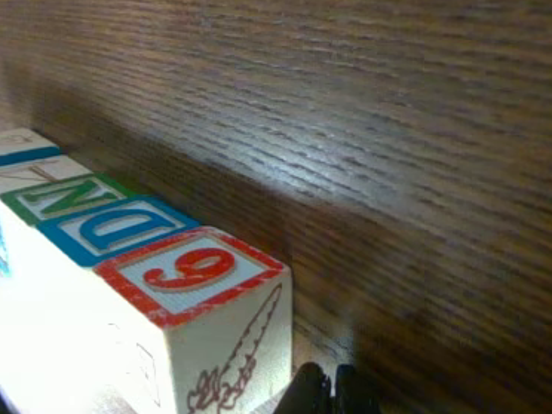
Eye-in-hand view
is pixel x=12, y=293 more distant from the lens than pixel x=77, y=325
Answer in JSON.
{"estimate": true}
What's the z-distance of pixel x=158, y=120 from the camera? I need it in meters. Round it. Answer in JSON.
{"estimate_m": 0.13}
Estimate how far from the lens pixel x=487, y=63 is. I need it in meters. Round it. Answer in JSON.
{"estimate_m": 0.06}
